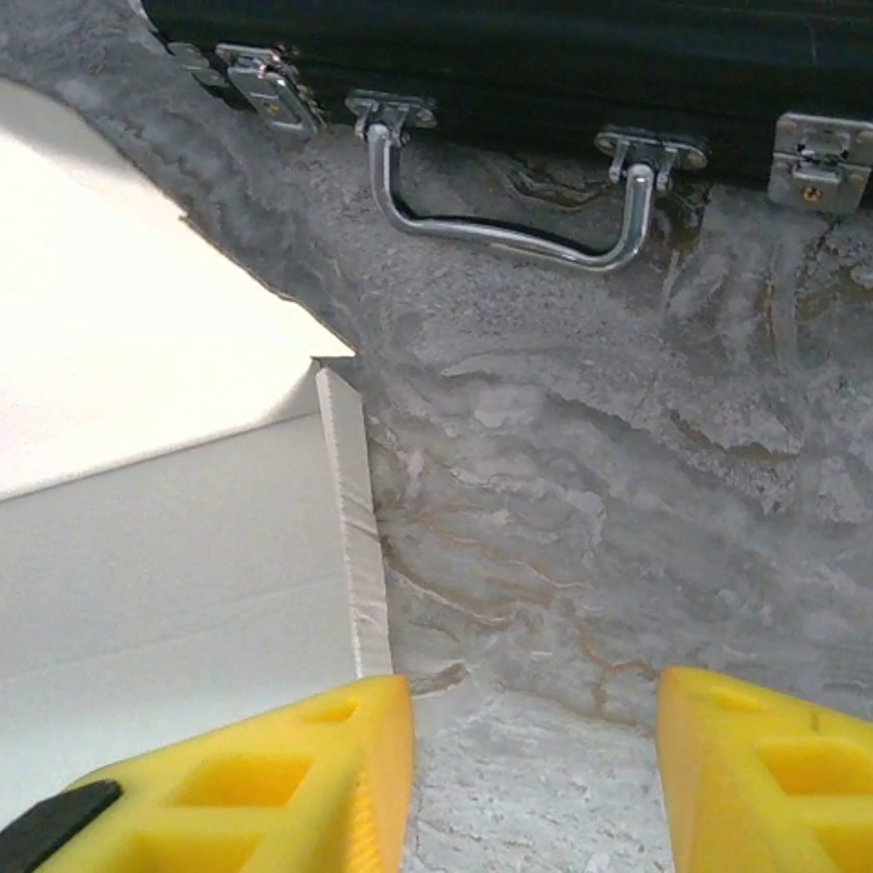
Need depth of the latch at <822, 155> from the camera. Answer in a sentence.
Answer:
I'd say 19.4 cm.
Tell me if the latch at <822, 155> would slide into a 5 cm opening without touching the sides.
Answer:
Yep
